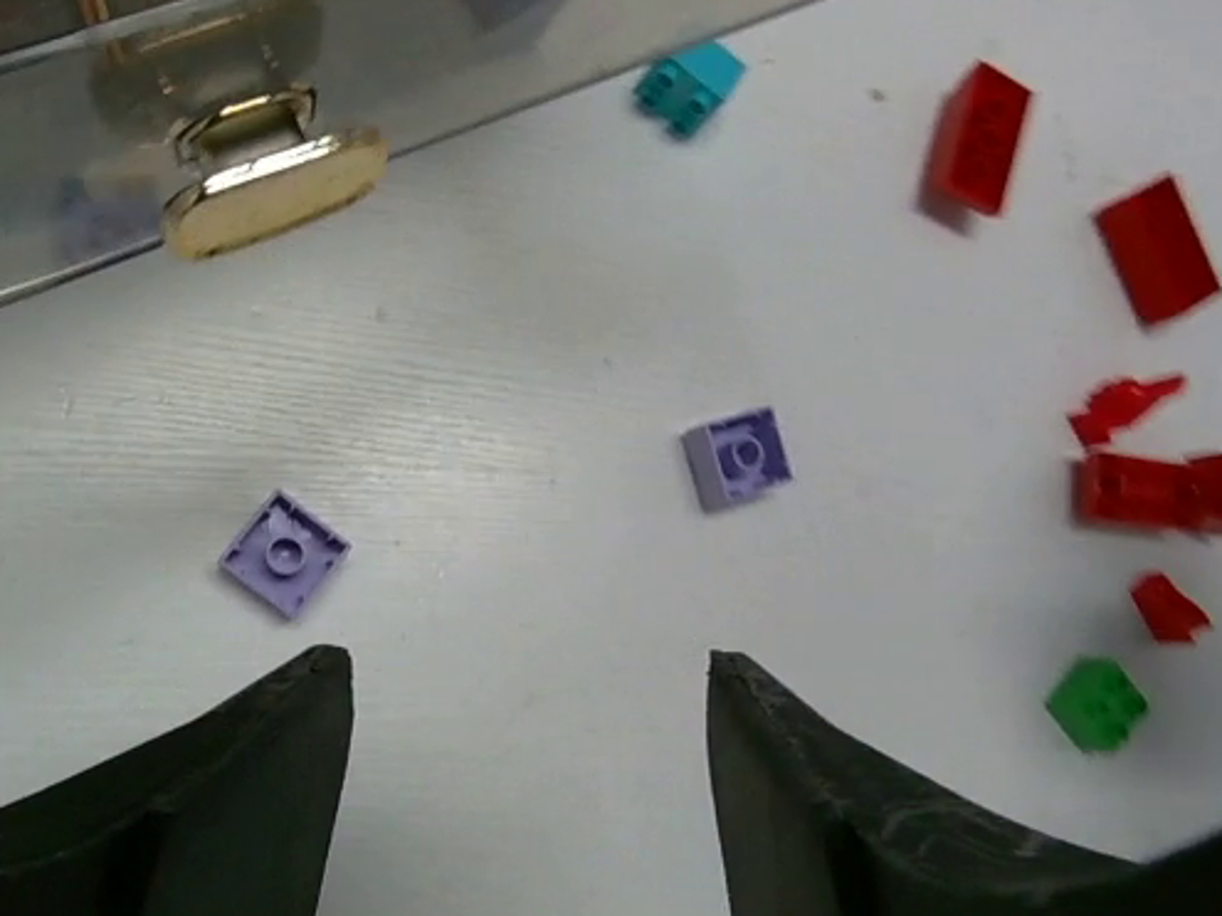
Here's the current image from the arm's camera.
- If motion from the purple brick seen at <285, 554>'s position to the green lego seen at <1097, 702>'s position continued one more equal step, would it end up to the right or left of the green lego seen at <1097, 702>?
= right
- If things can only be pushed rightward in the camera's view, which of the green lego seen at <1097, 702> or the purple brick seen at <285, 554> should be pushed to widen the gap between them?
= the green lego
- Treating the image as a 2D array with row 0 at the bottom, is the red lego seen at <1151, 233> in a higher-numbered row than the green lego seen at <1097, 702>?
= yes
